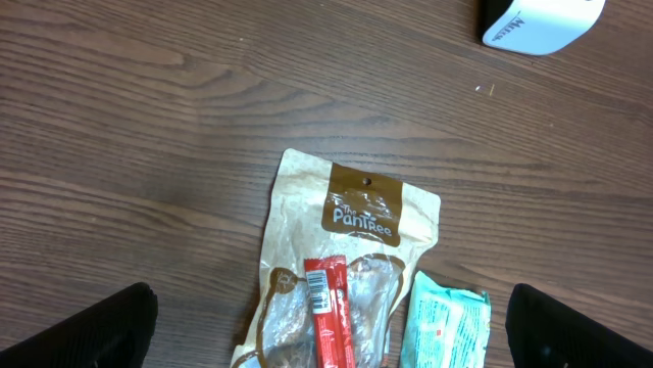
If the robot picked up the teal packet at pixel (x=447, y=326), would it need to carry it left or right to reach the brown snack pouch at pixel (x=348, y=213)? left
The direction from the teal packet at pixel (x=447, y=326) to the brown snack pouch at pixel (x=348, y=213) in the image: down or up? up
